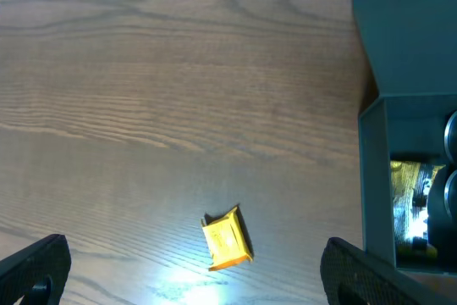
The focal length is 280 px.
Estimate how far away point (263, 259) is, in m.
0.381
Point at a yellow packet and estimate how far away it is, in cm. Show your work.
Location: (228, 246)
Edge pixels: (218, 219), (231, 265)
Size in the image = sqrt((231 - 218)^2 + (265 - 219)^2) = 48 px
Physical size ≈ 6.3 cm
Distance = focal length * physical size / size in the image = 280 * 6.3 / 48 = 36.8 cm
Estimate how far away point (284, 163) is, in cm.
39.1
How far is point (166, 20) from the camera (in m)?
0.478
